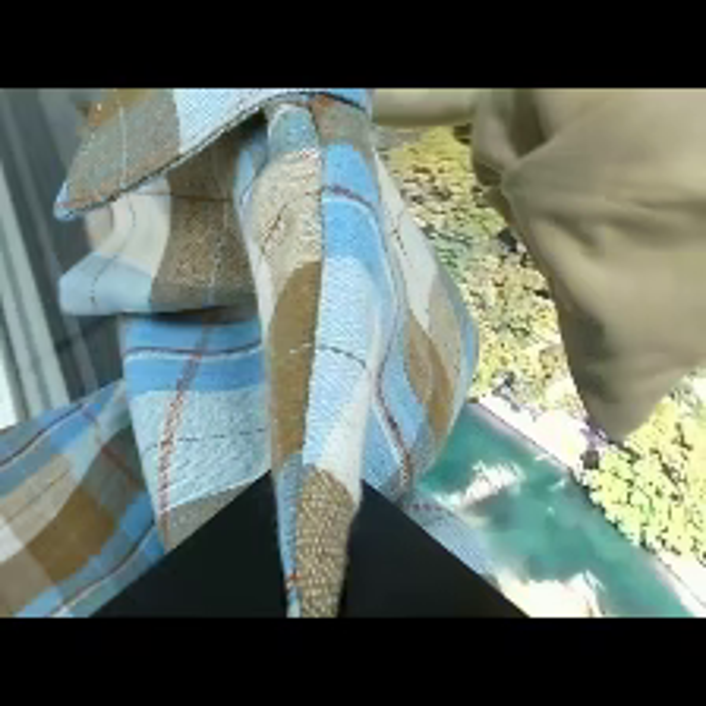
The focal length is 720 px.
Camera-to-surface at <433, 228> range in centimetres? Number only.
55.4
Range to the surface at <578, 222> in centimetres? Number only.
40.2
depth of the surface at <606, 300>
[centimetres] Number only.
41.1
Compute the depth of the surface at <606, 493> in camera coordinates. [centimetres] Number only.
43.4
How distant is the surface at <433, 228> from the surface at <606, 300> in centimetres? Number only.
17.7
